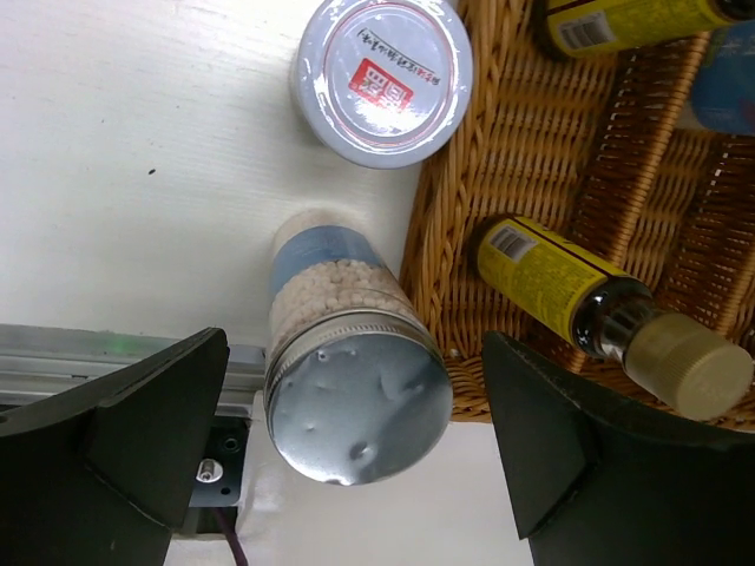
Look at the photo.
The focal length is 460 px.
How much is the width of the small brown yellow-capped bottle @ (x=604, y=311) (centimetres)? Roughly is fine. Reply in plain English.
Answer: Edge to edge, the small brown yellow-capped bottle @ (x=604, y=311) spans 4 centimetres.
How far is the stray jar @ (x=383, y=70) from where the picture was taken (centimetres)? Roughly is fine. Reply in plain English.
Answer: The depth of the stray jar @ (x=383, y=70) is 15 centimetres.
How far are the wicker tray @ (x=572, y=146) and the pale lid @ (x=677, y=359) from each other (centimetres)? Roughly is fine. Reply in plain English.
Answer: A string stretched from the wicker tray @ (x=572, y=146) to the pale lid @ (x=677, y=359) would measure 16 centimetres.
